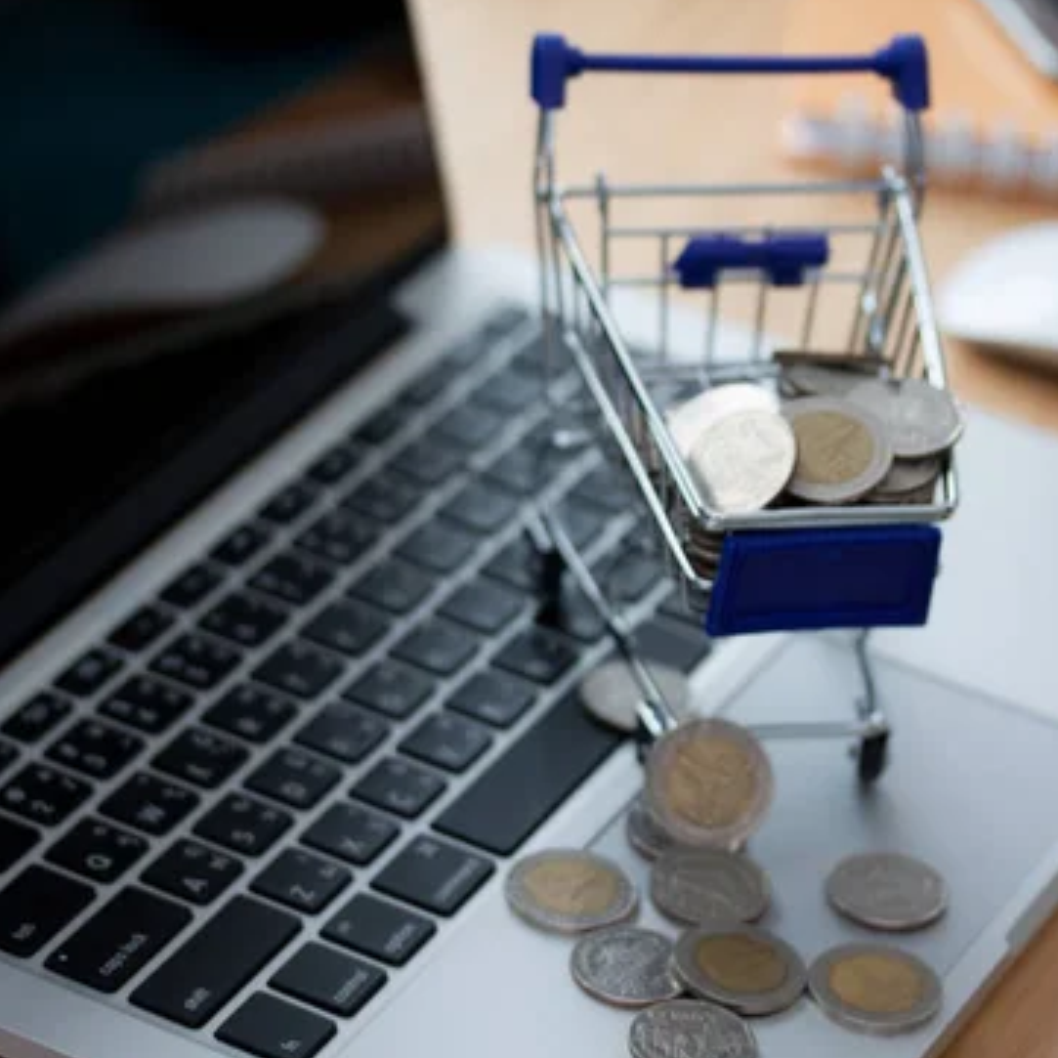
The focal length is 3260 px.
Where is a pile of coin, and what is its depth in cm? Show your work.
Pixel: (813, 441)
Opposite edges: (687, 461), (962, 417)
Apparent size = √((962 − 687)² + (461 − 417)²) = 278 px
Physical size ≈ 5.5 cm
Distance = focal length × physical size ÷ apparent size = 3260 × 5.5 ÷ 278 = 64.5 cm
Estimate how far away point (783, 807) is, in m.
0.687
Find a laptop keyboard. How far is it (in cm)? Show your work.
Pixel: (300, 734)
Opposite edges: (1, 953), (608, 470)
Apparent size = √((608 − 1)² + (953 − 470)²) = 776 px
Physical size ≈ 16.6 cm
Distance = focal length × physical size ÷ apparent size = 3260 × 16.6 ÷ 776 = 69.7 cm
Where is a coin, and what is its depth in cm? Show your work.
Pixel: (740, 968)
Opposite edges: (675, 951), (807, 983)
Apparent size = √((807 − 675)² + (983 − 951)²) = 136 px
Physical size ≈ 2.7 cm
Distance = focal length × physical size ÷ apparent size = 3260 × 2.7 ÷ 136 = 64.7 cm
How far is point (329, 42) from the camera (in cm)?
81.7
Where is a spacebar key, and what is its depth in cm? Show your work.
Pixel: (529, 778)
Opposite edges: (461, 839), (596, 722)
Apparent size = √((596 − 461)² + (839 − 722)²) = 179 px
Physical size ≈ 3.8 cm
Distance = focal length × physical size ÷ apparent size = 3260 × 3.8 ÷ 179 = 69.2 cm
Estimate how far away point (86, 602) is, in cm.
73.9
